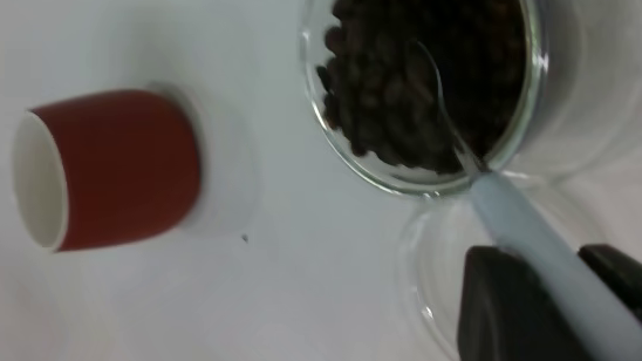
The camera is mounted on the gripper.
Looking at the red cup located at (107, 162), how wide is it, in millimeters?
Around 111 mm, I'd say.
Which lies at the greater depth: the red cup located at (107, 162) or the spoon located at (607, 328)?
The red cup is more distant.
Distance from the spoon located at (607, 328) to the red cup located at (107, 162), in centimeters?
Roughly 30.4 cm in a straight line.
